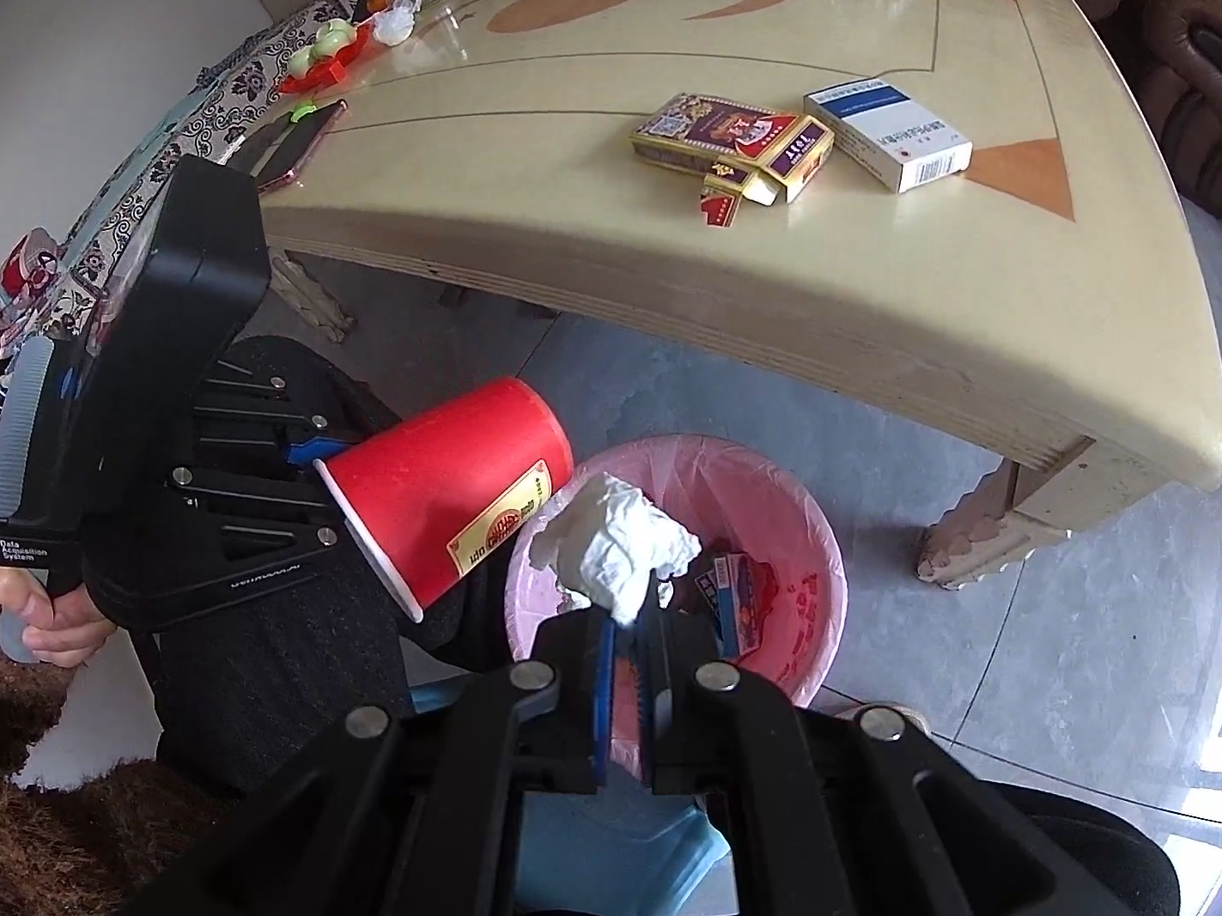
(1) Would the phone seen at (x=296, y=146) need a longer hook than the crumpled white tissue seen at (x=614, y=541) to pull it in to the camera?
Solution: yes
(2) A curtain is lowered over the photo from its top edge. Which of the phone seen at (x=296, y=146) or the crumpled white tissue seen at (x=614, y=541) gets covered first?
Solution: the phone
